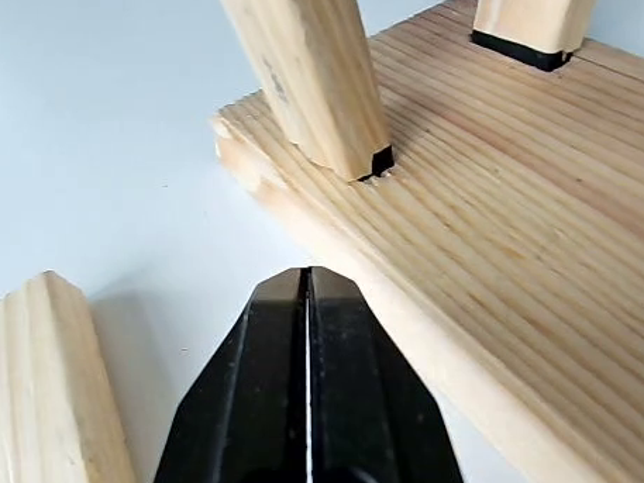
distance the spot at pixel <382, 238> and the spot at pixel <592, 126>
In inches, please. about 3.3 in
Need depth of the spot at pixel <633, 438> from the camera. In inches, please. about 3.5 in
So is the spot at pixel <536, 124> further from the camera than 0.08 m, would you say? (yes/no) yes
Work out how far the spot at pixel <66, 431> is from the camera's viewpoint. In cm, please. about 9.8 cm
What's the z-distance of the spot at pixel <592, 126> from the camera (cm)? about 14.6 cm
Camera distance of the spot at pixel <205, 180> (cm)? about 17.6 cm
